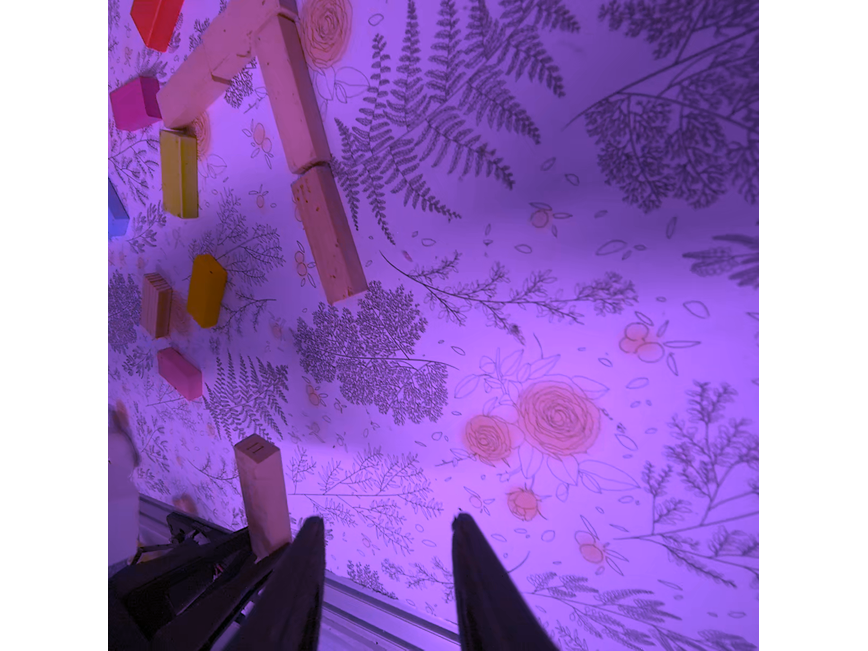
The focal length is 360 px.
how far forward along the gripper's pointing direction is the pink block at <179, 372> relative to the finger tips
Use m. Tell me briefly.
About 0.258 meters.
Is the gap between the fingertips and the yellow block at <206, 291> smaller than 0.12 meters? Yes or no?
No
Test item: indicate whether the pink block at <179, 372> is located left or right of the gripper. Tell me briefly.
Looks like left.
